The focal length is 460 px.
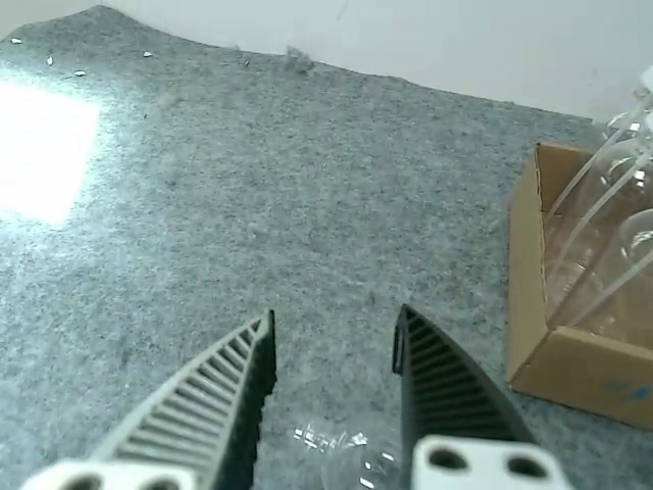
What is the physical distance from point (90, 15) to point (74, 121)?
0.17 meters

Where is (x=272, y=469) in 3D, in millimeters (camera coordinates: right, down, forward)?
(-21, 89, 186)

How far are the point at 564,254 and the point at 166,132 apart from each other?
264 mm

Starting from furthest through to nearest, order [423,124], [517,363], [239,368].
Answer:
[423,124] → [517,363] → [239,368]

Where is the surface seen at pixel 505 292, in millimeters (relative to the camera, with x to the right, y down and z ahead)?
(95, 23, 242)

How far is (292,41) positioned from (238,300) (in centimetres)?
25.1

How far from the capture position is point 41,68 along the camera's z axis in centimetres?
36.9

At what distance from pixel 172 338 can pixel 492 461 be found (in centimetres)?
17.8

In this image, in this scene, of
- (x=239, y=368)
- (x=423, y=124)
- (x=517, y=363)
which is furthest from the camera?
(x=423, y=124)

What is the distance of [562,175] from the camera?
0.27m

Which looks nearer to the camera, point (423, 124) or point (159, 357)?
point (159, 357)

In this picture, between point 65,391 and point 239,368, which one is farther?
point 65,391

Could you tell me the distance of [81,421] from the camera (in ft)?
0.64

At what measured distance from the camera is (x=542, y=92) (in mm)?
363

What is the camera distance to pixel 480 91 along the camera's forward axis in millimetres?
369

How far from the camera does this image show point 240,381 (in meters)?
0.10

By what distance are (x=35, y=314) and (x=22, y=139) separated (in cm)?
14.9

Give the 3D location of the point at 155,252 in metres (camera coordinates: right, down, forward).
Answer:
(-0.093, 0.002, 0.253)

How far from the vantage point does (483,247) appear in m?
0.26

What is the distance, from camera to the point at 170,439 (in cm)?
8.5

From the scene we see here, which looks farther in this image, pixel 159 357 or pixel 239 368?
pixel 159 357

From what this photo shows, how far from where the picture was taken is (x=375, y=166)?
0.992 feet

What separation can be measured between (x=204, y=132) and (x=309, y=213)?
0.352 feet
